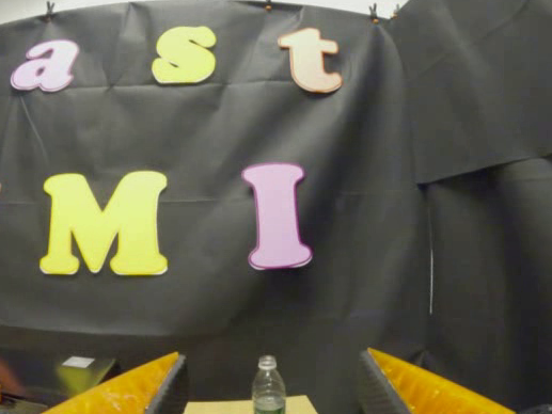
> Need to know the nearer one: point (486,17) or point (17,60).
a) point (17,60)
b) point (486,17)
b)
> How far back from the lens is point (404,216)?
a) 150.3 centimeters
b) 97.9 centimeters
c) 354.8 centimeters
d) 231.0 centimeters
b)
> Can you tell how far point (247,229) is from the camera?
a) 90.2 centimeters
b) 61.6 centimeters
a)
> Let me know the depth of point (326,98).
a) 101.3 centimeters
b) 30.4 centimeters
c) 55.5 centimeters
a)
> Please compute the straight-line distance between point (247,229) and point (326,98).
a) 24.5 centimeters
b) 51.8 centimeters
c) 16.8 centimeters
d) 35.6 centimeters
b)
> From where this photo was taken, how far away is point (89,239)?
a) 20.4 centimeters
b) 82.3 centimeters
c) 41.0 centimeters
b)
